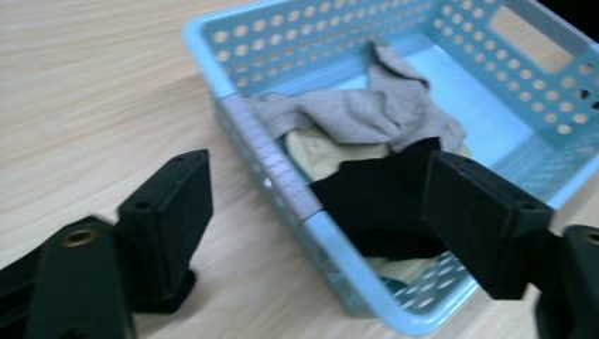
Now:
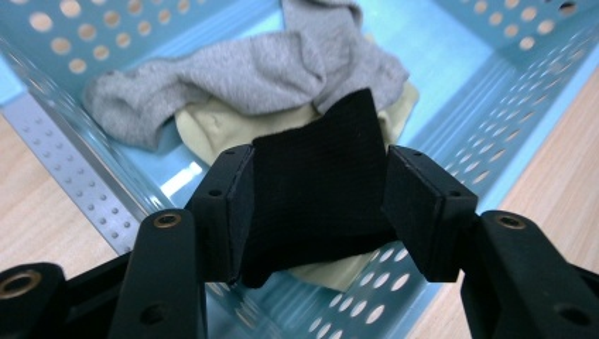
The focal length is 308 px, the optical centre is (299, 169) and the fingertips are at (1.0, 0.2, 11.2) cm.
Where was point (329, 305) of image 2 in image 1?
[397, 293]
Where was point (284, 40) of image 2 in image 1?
[370, 96]
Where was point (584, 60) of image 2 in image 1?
out of view
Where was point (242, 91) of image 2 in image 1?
[341, 124]
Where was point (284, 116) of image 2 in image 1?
[366, 149]
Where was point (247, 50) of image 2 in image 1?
[341, 98]
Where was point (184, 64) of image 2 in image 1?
[297, 99]
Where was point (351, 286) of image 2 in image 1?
[414, 281]
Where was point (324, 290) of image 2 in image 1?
[393, 281]
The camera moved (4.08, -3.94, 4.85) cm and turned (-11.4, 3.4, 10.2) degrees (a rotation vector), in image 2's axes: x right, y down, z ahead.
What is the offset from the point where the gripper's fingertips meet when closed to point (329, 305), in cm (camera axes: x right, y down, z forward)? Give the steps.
In image 1: (397, 293)
Lens distortion: small
Corrected for the turn = (397, 293) rotated by (11.4, -3.4, -10.2) degrees = (387, 209)
Parallax in y = 209 − 305 = -96 px
Pixels from centre = 209 − 169 = 40 px
Depth = (focal length × move down − pixels from centre × move ahead) / parallax = (308 × (-3.94) − 40 × 4.85) / (-96) = (-1213.52 − 194) / (-96) = -1407.52 / (-96) = 14.7 cm
Right of the camera = (x − centre x) × depth / focal length = (329 − 299) × 14.7 / 308 = 1.4 cm
Down from the camera = (y − centre y) × depth / focal length = (305 − 169) × 14.7 / 308 = 6.5 cm
From the fingertips = (right, down, depth) − fingertips = (1.4, 6.5, 14.7) − (1.0, 0.2, 11.2) = (0.4, 6.3, 3.5) cm
Between the fingers? no
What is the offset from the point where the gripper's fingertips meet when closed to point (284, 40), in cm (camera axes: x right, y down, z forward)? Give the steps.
In image 1: (370, 96)
Lens distortion: small
Corrected for the turn = (370, 96) rotated by (11.4, -3.4, -10.2) degrees = (335, 18)
Parallax in x = 335 − 284 = 51 px
Pixels from centre = 335 − 299 = 36 px
Depth = (focal length × move right − pixels from centre × move ahead) / parallax = (308 × 4.08 − 36 × 4.85) / 51 = (1256.64 − 174.6) / 51 = 1082.04 / 51 = 21.2 cm
Right of the camera = (x − centre x) × depth / focal length = (284 − 299) × 21.2 / 308 = -1.0 cm
Down from the camera = (y − centre y) × depth / focal length = (40 − 169) × 21.2 / 308 = -8.9 cm
From the fingertips = (right, down, depth) − fingertips = (-1.0, -8.9, 21.2) − (1.0, 0.2, 11.2) = (-2.0, -9.1, 10.0) cm
Between the fingers? no
